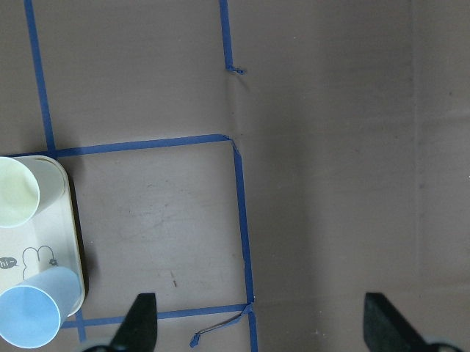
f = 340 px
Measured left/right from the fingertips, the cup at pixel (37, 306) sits 27 cm to the left.
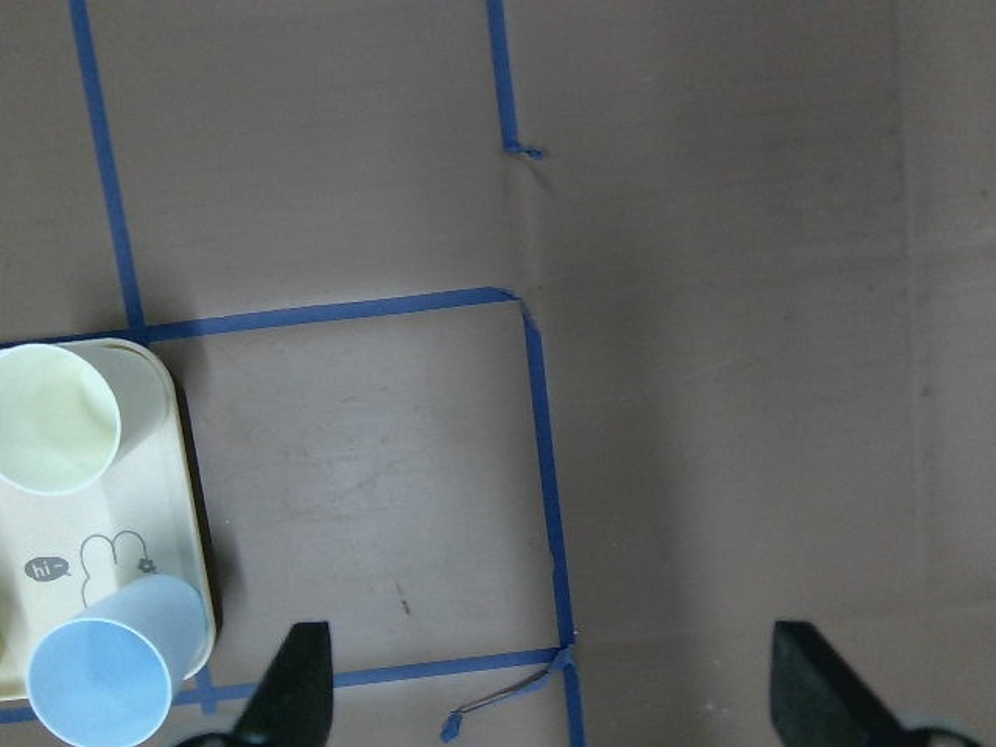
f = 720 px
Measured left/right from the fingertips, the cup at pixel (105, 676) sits 25 cm to the left.
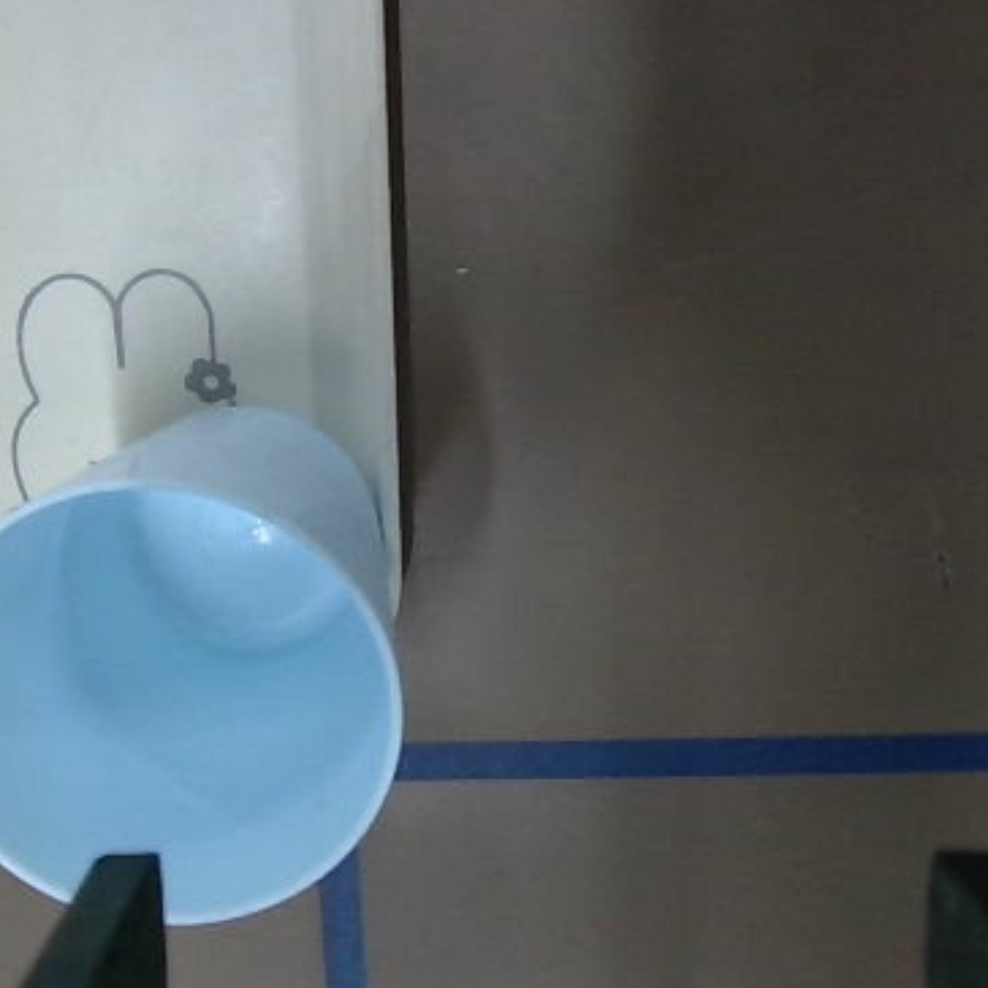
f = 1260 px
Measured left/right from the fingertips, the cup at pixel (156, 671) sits 8 cm to the left.
